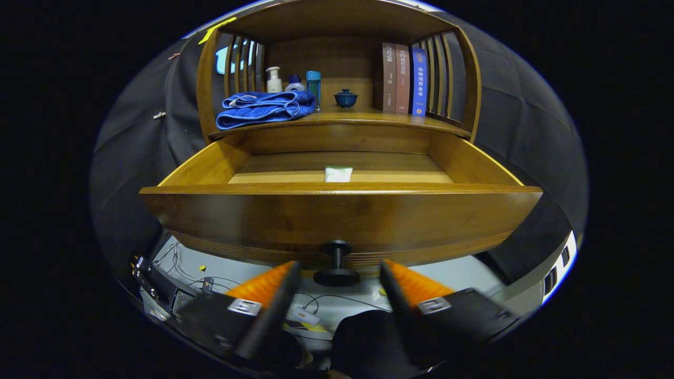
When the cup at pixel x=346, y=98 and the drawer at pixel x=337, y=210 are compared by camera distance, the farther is the cup.
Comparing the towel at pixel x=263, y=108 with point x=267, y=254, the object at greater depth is the towel at pixel x=263, y=108.
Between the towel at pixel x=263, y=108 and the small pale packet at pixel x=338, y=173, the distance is 19.8 cm.
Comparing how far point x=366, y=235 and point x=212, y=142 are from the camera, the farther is point x=212, y=142.
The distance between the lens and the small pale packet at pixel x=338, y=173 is 32.0 cm.
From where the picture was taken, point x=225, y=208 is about 12.0 cm away.
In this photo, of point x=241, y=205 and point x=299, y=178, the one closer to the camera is point x=241, y=205.
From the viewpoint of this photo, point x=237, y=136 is 32.3 cm away.
